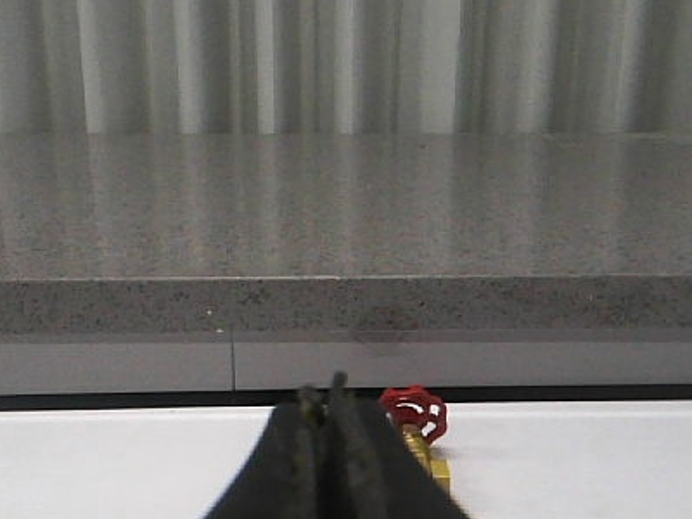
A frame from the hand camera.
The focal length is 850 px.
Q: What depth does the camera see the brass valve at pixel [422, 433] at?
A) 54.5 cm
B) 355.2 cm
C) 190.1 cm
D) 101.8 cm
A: A)
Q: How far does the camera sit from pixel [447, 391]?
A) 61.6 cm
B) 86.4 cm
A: A)
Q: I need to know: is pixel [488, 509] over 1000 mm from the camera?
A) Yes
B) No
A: B)
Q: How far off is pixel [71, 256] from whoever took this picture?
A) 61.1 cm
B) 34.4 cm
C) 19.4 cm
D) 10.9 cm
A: A)
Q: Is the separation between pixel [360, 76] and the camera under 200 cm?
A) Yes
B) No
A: A)
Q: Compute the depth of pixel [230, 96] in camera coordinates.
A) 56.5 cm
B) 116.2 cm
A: B)
